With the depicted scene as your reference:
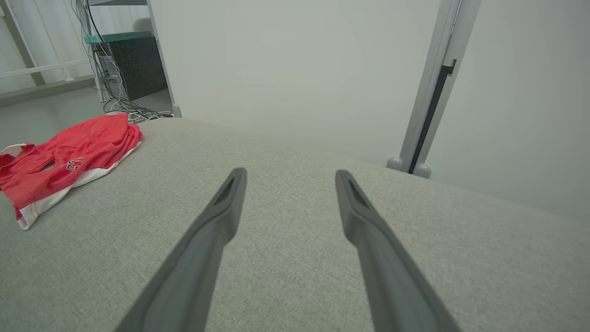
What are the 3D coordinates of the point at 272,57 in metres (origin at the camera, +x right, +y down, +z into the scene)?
(-0.066, -0.324, 0.688)

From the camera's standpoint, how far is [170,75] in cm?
98.3

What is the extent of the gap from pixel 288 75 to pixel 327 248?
58.6 centimetres

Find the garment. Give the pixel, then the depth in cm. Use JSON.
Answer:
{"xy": [69, 161], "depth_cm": 32.8}

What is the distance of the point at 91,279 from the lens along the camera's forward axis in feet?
0.631

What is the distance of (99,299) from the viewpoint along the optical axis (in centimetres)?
17.9

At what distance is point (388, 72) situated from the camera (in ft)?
1.776

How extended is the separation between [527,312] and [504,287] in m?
0.022

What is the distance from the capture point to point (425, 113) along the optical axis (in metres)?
0.548

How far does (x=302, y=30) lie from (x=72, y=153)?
22.54 inches

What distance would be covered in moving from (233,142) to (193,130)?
121mm

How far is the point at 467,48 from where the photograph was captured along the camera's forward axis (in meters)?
0.448

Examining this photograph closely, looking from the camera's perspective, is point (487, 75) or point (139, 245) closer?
point (139, 245)

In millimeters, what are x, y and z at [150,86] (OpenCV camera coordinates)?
(-1241, -661, 1923)

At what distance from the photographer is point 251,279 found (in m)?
0.191

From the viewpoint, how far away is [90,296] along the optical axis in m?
0.180

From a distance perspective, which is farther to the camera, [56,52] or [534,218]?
[56,52]

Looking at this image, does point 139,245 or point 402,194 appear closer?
point 139,245
